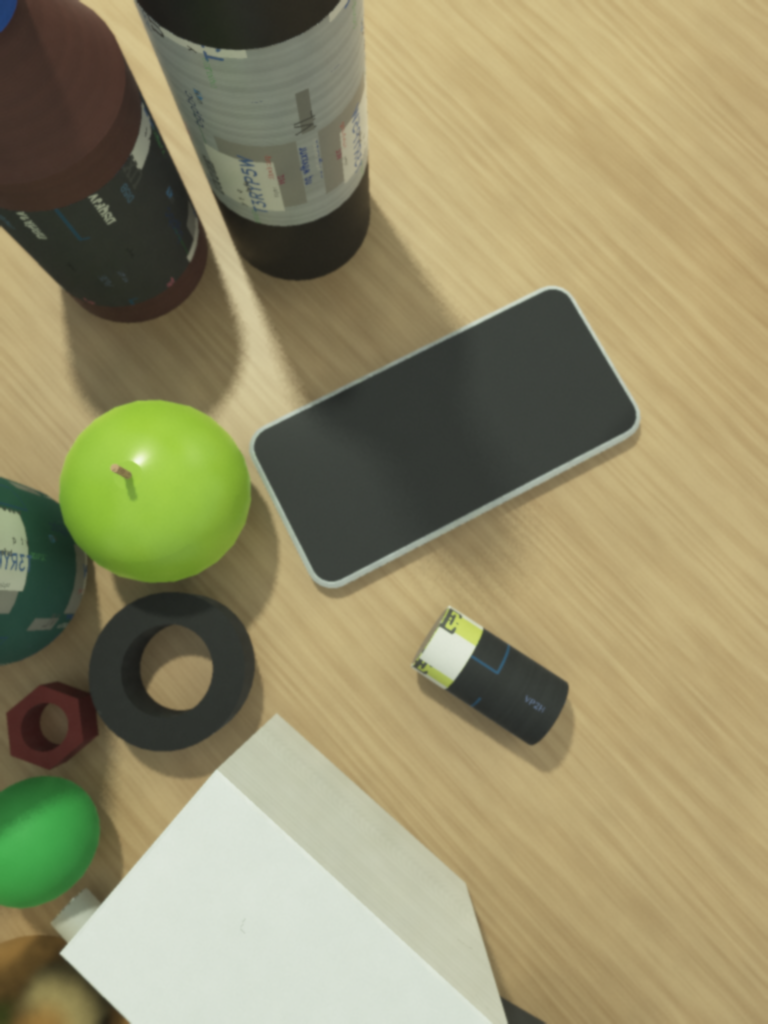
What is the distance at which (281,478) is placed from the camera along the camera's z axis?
0.257m

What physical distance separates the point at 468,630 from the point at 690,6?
29.0 centimetres

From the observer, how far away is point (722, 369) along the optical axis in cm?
27.2

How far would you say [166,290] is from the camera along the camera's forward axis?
261mm

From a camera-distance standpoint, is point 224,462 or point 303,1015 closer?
point 303,1015

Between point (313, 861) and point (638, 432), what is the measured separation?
0.197 metres

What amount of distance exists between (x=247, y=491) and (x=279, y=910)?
5.03 inches

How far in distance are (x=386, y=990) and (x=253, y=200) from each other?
22.8 centimetres

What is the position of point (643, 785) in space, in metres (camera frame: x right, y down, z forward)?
(0.095, 0.101, 0.248)

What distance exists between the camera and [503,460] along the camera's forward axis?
25.8 centimetres

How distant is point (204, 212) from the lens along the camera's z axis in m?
0.282

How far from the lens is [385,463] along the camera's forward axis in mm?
258

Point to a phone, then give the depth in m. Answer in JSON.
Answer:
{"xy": [442, 435], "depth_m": 0.259}

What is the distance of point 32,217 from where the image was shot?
0.201m

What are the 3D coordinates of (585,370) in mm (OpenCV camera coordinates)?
(78, -55, 263)

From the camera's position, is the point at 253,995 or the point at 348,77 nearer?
the point at 253,995

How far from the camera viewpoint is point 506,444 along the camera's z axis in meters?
0.259
